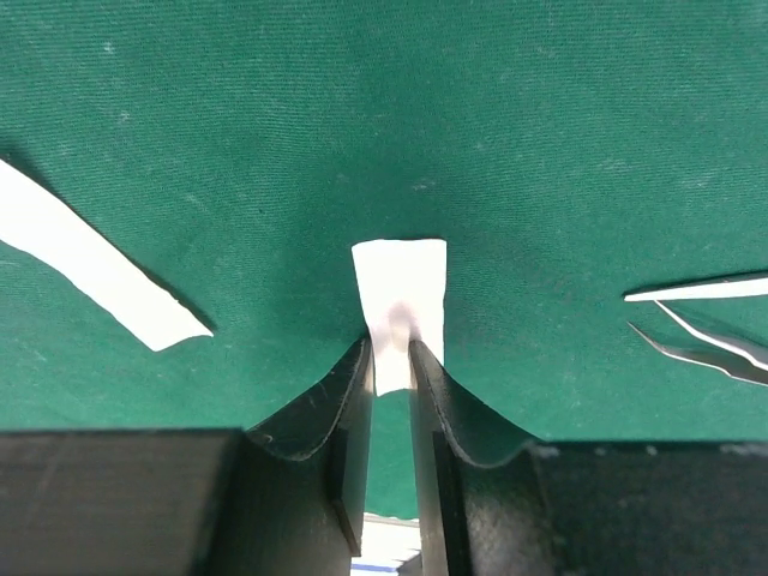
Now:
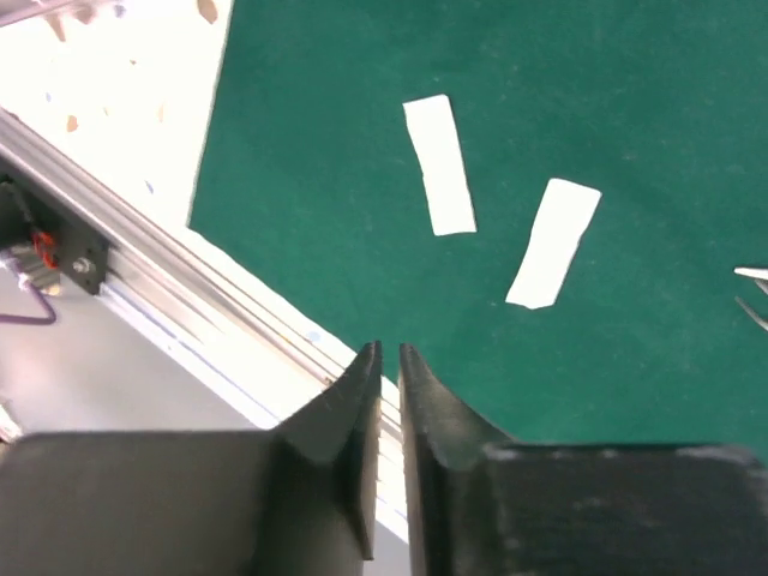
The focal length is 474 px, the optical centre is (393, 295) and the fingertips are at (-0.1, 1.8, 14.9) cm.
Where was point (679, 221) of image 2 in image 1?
[538, 258]
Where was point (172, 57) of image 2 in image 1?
out of view
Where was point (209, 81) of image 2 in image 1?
out of view
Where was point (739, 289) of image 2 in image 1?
[632, 315]
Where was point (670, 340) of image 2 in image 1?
[550, 384]
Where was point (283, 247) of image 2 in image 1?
out of view
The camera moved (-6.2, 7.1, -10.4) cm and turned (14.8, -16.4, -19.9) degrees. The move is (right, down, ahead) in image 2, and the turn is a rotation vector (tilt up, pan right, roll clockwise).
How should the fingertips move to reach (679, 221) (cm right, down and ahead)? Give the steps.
Match in image 1: (538, 258)
Lens distortion: small
Corrected for the turn = (538, 258) rotated by (-14.8, 16.4, 19.9) degrees = (692, 472)
Disparity in y = 472 - 221 = 251 px
Pixels from centre = 472 - 295 = 177 px
Depth = (focal length × move down - pixels from centre × move ahead) / disparity = (474 × 7.1 - 177 × (-10.4)) / 251 = (3365.4 - (-1840.8)) / 251 = 5206.2 / 251 = 20.7 cm
Right of the camera ≈ 12.6 cm
Down from the camera ≈ -3.3 cm
From the fingertips = (right, down, depth) - fingertips = (12.6, -3.3, 20.7) - (-0.1, 1.8, 14.9) = (12.7, -5.1, 5.8) cm
Is that point where the fingertips would close? no
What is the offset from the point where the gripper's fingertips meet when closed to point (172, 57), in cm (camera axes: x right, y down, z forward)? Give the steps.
Match in image 1: out of view, so can't triangulate
Depth by eye ≈ 28.8 cm
Right of the camera ≈ -13.7 cm
Down from the camera ≈ -14.7 cm
From the fingertips = (right, down, depth) - fingertips = (-13.7, -14.7, 28.8) - (-0.1, 1.8, 14.9) = (-13.6, -16.5, 13.9) cm
Is that point where the fingertips would close? no
